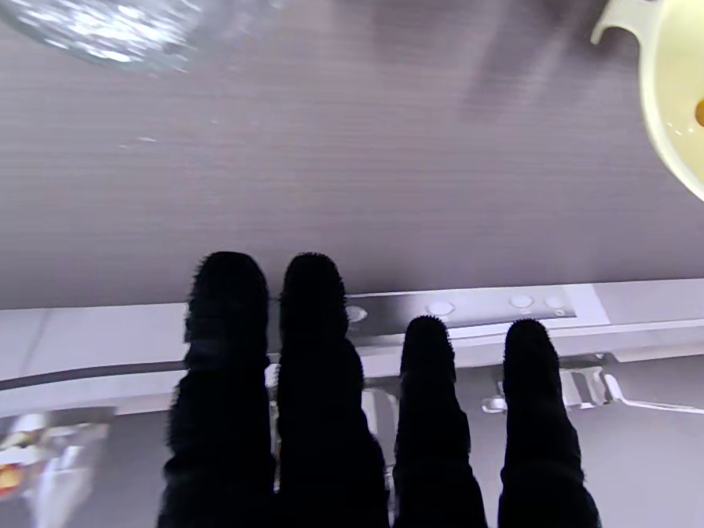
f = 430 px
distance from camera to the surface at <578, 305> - 50.0 cm
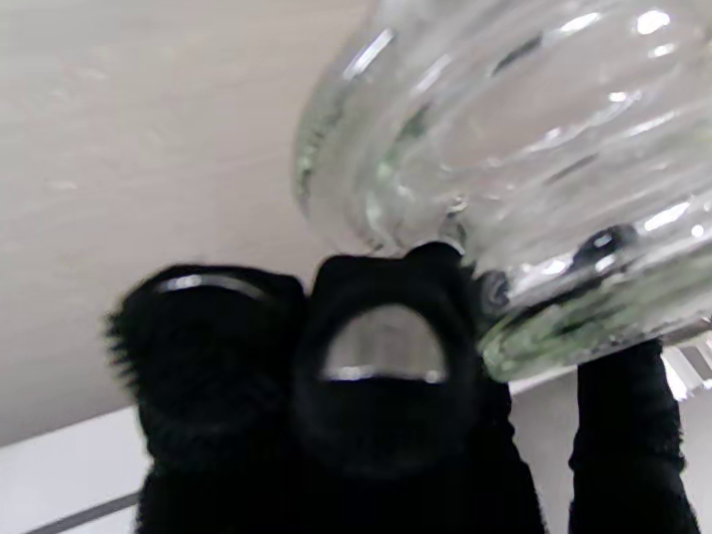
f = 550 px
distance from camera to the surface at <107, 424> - 45.6 cm
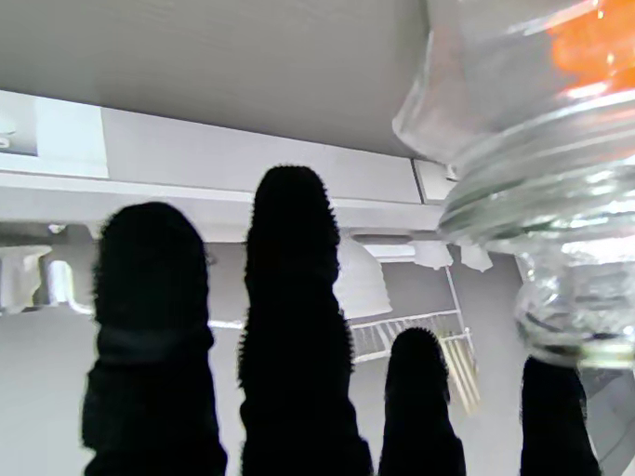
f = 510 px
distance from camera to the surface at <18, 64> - 33.5 cm
